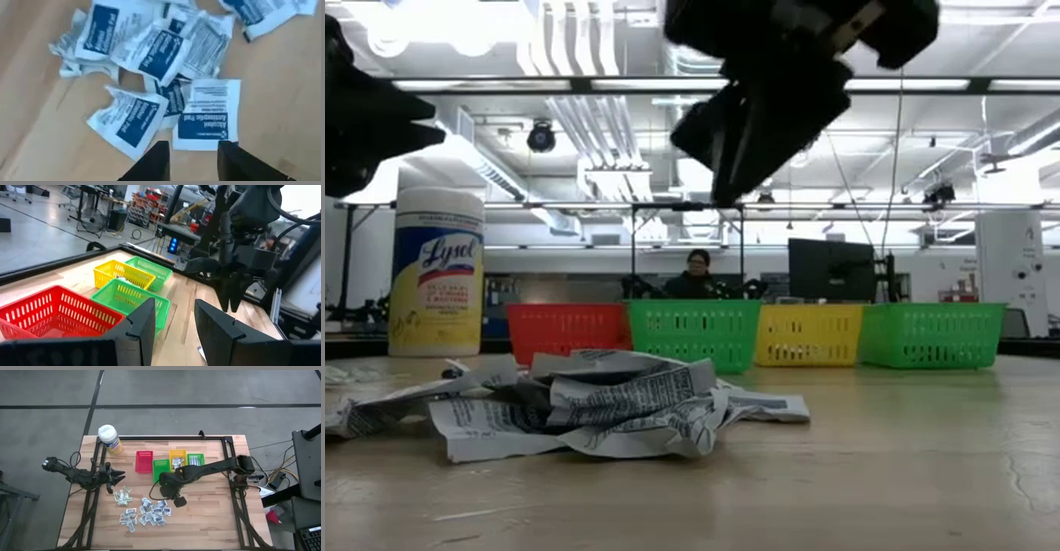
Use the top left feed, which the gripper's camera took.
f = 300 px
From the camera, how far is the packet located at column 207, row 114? 21.8 centimetres
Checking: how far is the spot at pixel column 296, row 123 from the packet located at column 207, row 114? 6.8 centimetres
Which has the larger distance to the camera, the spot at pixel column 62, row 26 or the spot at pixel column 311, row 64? the spot at pixel column 62, row 26
